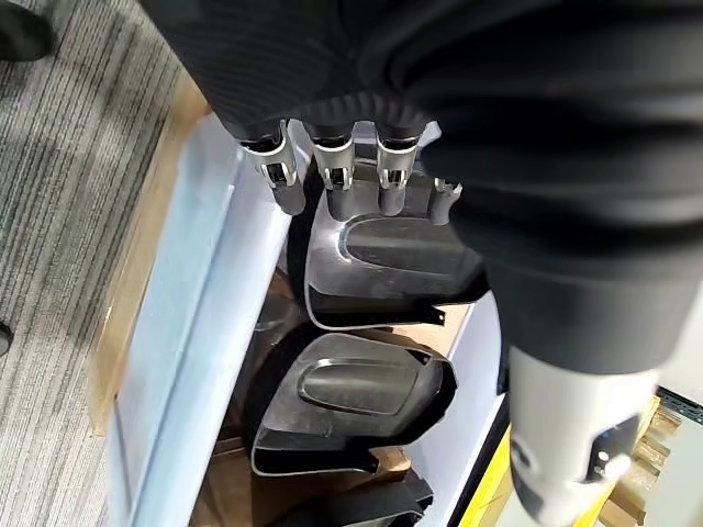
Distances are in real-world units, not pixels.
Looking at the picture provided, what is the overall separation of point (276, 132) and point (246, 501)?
324mm

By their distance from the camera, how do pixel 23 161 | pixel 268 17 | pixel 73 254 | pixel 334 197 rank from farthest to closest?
1. pixel 73 254
2. pixel 23 161
3. pixel 334 197
4. pixel 268 17

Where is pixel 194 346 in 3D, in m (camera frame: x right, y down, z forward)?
(-0.086, 0.033, 0.181)

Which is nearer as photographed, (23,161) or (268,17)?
(268,17)

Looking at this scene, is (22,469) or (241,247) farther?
(22,469)

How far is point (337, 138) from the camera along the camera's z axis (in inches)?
5.09

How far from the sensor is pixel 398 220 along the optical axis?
0.36 m

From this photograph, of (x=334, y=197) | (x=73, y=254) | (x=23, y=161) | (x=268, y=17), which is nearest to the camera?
(x=268, y=17)

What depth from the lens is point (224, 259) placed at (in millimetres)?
178

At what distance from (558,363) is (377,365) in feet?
1.17

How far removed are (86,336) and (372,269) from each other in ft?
1.70

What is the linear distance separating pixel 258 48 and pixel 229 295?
13.2 cm

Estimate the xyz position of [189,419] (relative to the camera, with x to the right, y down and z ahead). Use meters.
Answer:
(-0.089, 0.072, 0.181)

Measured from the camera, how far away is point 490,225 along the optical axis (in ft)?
0.20

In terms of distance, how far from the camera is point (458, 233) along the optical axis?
0.228ft

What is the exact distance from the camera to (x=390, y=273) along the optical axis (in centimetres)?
38.4

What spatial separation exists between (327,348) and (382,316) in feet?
0.22

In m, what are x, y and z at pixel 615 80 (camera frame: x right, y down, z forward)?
(0.030, -0.024, 0.041)

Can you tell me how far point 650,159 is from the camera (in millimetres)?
43

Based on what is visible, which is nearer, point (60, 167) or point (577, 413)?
point (577, 413)

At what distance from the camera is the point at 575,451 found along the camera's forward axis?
0.214 feet

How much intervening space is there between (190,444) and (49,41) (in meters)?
0.58

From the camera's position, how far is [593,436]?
0.205ft
